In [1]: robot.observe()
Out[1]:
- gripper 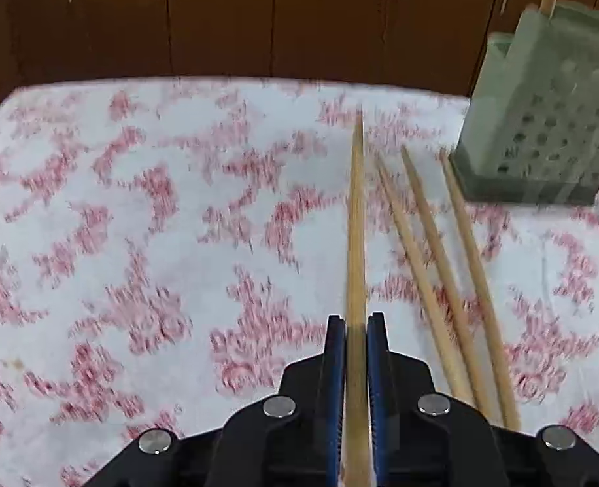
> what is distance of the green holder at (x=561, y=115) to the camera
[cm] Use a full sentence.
The distance from the camera to the green holder at (x=561, y=115) is 20.4 centimeters.
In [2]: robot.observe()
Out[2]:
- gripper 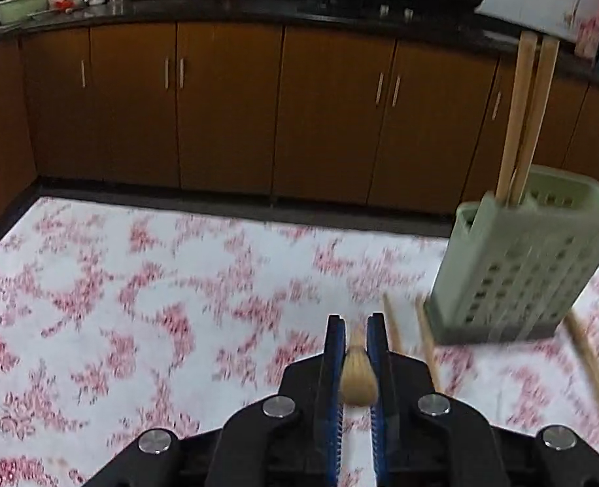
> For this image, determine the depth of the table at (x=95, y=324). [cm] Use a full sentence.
The camera sees the table at (x=95, y=324) at a depth of 30.6 centimeters.
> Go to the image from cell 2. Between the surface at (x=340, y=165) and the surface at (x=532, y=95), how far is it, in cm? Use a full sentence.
The surface at (x=532, y=95) and the surface at (x=340, y=165) sit about 134.5 centimeters from each other.
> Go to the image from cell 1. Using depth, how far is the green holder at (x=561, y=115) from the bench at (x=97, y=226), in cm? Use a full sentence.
The straight-line distance between the green holder at (x=561, y=115) and the bench at (x=97, y=226) is 30.4 centimeters.
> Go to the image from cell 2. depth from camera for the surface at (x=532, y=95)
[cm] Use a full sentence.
The surface at (x=532, y=95) has a depth from the camera of 16.3 centimeters.
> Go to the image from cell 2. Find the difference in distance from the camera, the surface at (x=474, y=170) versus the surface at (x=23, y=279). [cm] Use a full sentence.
The front-to-back separation from the surface at (x=23, y=279) back to the surface at (x=474, y=170) is 112.0 centimeters.
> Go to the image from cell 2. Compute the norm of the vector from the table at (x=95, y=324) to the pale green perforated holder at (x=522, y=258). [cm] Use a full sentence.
As the crow flies, the table at (x=95, y=324) to the pale green perforated holder at (x=522, y=258) is 33.9 centimeters.
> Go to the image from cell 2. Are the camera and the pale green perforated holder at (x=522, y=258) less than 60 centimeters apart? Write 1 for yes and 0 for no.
1
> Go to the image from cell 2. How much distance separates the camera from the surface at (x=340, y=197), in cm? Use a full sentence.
The camera is separated from the surface at (x=340, y=197) by 157.5 centimeters.
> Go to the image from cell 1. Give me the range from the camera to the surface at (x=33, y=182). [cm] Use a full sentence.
By my estimate, the surface at (x=33, y=182) is 26.3 centimeters from the camera.
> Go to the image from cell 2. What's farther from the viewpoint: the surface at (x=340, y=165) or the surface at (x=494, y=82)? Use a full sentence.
Between the surface at (x=340, y=165) and the surface at (x=494, y=82), the one lying at greater depth is the surface at (x=340, y=165).
